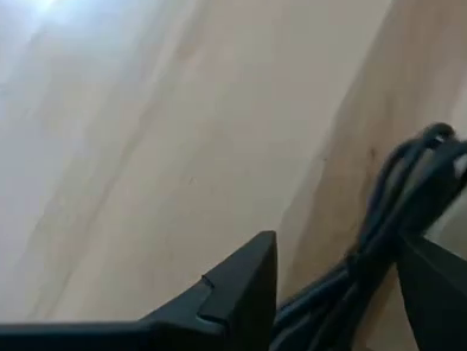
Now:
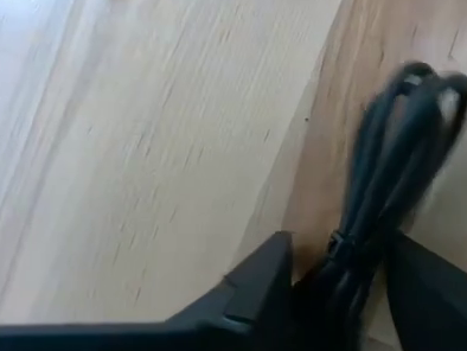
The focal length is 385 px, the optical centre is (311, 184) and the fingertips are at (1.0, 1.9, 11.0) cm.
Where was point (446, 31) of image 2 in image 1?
[444, 94]
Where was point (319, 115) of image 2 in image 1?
[336, 156]
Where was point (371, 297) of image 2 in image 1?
[368, 312]
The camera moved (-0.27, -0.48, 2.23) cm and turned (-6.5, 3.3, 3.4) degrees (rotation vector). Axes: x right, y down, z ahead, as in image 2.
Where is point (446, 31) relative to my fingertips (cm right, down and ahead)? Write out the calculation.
Same point in image 1: (444, 94)
Lens distortion: small
With the camera's turn undone = (444, 94) rotated by (6.5, -3.3, -3.4) degrees = (417, 41)
Disparity in x = 417 - 446 = -29 px
Pixels from centre = 417 - 311 = 106 px
Depth = (focal length * move right - pixels from centre * move ahead) / disparity = (385 * (-0.27) - 106 * 2.23) / (-29) = (-103.95 - 236.38) / (-29) = -340.33 / (-29) = 11.7 cm
Right of the camera = (x - centre x) * depth / focal length = (446 - 311) * 11.7 / 385 = 4.1 cm
Down from the camera = (y - centre y) * depth / focal length = (31 - 184) * 11.7 / 385 = -4.6 cm
From the fingertips = (right, down, depth) - fingertips = (4.1, -4.6, 11.7) - (1.0, 1.9, 11.0) = (3.1, -6.5, 0.7) cm
Is that point where the fingertips would close? no
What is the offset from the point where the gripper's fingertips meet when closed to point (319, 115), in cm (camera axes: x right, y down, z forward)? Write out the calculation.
Same point in image 1: (336, 156)
Lens distortion: small
With the camera's turn undone = (336, 156) rotated by (6.5, -3.3, -3.4) degrees = (311, 111)
Disparity in x = 311 - 319 = -8 px, too small to triangulate
Estimated depth ~ 11.3 cm
Right of the camera = (x - centre x) * depth / focal length = (319 - 311) * 11.3 / 385 = 0.2 cm
Down from the camera = (y - centre y) * depth / focal length = (115 - 184) * 11.3 / 385 = -2.0 cm
From the fingertips = (right, down, depth) - fingertips = (0.2, -2.0, 11.3) - (1.0, 1.9, 11.0) = (-0.8, -3.9, 0.3) cm
Is that point where the fingertips would close? no
